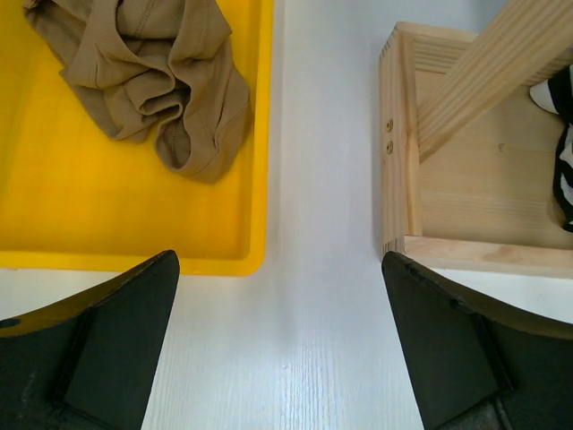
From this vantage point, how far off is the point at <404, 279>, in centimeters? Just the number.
12.7
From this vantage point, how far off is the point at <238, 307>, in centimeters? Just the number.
30.1
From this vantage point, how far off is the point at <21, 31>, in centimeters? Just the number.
32.0
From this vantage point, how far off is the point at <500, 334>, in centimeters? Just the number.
7.1
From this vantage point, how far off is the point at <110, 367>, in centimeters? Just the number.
9.1
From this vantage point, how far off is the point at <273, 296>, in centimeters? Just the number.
30.8
